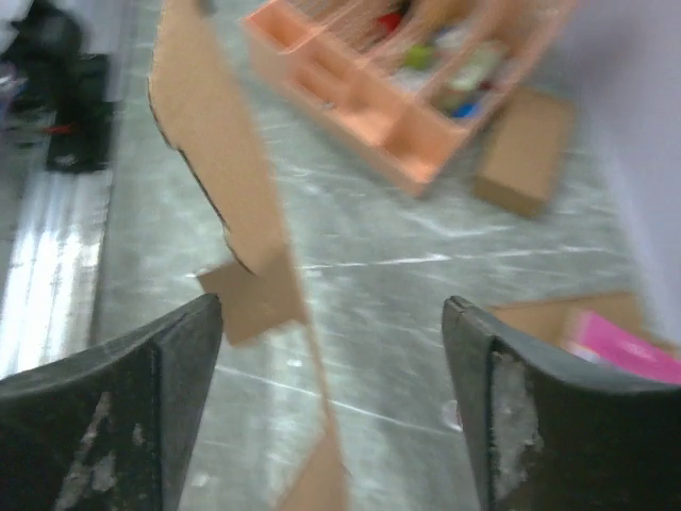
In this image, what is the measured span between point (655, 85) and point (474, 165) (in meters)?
0.261

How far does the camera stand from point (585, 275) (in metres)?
0.572

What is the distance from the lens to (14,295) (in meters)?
0.482

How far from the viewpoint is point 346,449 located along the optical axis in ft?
1.503

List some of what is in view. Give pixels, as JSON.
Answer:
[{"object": "sheet", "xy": [218, 170]}]

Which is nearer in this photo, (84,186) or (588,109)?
(84,186)

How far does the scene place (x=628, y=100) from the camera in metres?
0.614

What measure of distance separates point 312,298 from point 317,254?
59 mm

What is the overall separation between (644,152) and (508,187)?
223 mm

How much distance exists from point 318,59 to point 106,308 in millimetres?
429

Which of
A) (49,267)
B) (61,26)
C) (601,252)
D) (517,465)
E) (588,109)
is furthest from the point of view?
(588,109)

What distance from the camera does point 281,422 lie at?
18.17 inches

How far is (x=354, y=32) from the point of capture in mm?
644

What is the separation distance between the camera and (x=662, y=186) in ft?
1.853

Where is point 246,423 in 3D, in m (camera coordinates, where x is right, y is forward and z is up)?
(-0.112, 0.457, -0.187)

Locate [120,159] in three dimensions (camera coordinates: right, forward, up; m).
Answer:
(-0.309, 0.563, 0.127)

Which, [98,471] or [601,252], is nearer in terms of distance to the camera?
[98,471]

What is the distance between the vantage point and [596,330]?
43.3 centimetres
